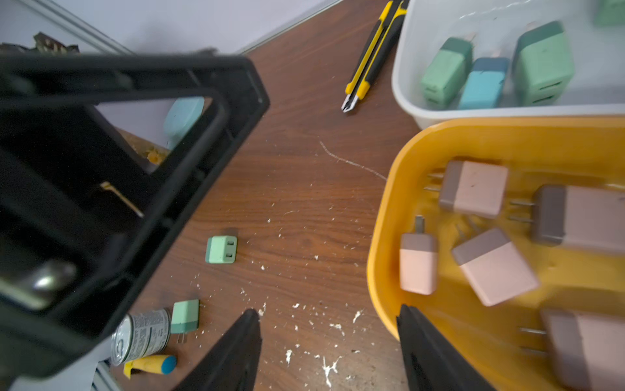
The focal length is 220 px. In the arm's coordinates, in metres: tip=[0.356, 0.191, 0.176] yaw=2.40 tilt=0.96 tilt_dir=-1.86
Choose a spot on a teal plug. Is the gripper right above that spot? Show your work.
Teal plug: at (448, 71)
Spot straight below the gripper: (388, 307)
Error right in the picture ≈ 0.075 m
Error up in the picture ≈ 0.196 m
Picture right, in the arm's axes = (cos(yaw), sin(yaw)) = (cos(2.40), sin(2.40)) = (-0.737, 0.675)
Picture up, in the arm's axes = (-sin(yaw), cos(yaw)) = (-0.675, -0.737)
Move = error right × picture right + error up × picture up = 0.075 × (-0.737, 0.675) + 0.196 × (-0.675, -0.737) = (-0.188, -0.094) m
New position = tip + move = (0.356, 0.191) + (-0.188, -0.094) = (0.168, 0.097) m
Distance to move = √((-0.188)² + (-0.094)²) = 0.210 m
Lined up (within 0.02 m)? 0.210 ≥ 0.02, so no
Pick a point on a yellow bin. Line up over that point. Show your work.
Yellow bin: at (567, 151)
Spot straight below the gripper: (388, 307)
Error right in the picture ≈ 0.133 m
Error up in the picture ≈ 0.100 m
Picture right, in the arm's axes = (cos(yaw), sin(yaw)) = (cos(2.40), sin(2.40)) = (-0.737, 0.675)
Picture up, in the arm's axes = (-sin(yaw), cos(yaw)) = (-0.675, -0.737)
Move = error right × picture right + error up × picture up = 0.133 × (-0.737, 0.675) + 0.100 × (-0.675, -0.737) = (-0.166, 0.016) m
New position = tip + move = (0.356, 0.191) + (-0.166, 0.016) = (0.190, 0.207) m
Distance to move = √((-0.166)² + 0.016²) = 0.167 m
Lined up already (within 0.02 m)? 0.167 ≥ 0.02, so no
